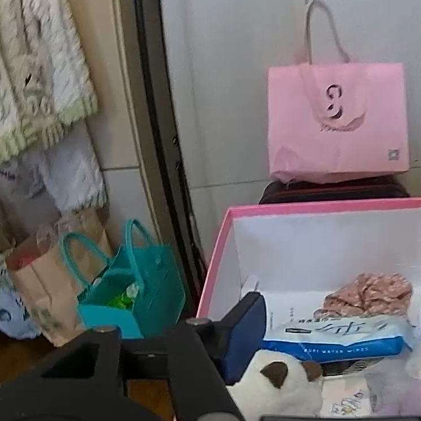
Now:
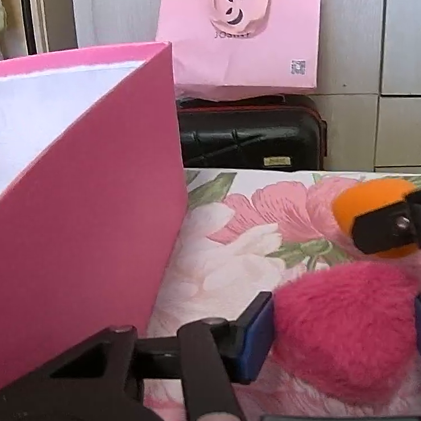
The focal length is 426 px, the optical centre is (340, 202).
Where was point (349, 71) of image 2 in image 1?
[420, 148]
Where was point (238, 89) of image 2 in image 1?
[344, 174]
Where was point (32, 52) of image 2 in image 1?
[156, 143]
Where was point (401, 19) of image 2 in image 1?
out of view
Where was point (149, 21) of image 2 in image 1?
[246, 107]
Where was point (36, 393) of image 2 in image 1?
on the gripper
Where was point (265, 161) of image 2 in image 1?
hidden
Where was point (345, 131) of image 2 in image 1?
hidden
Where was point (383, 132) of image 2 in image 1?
out of view
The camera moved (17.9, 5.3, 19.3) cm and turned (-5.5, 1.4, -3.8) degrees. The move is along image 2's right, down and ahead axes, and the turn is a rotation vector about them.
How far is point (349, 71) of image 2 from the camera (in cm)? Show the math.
In image 1: (420, 148)
Lens distortion: too large to triangulate
Estimated depth ≈ 91.0 cm
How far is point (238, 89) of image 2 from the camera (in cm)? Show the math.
In image 1: (344, 174)
Lens distortion: too large to triangulate
Estimated depth ≈ 74.5 cm
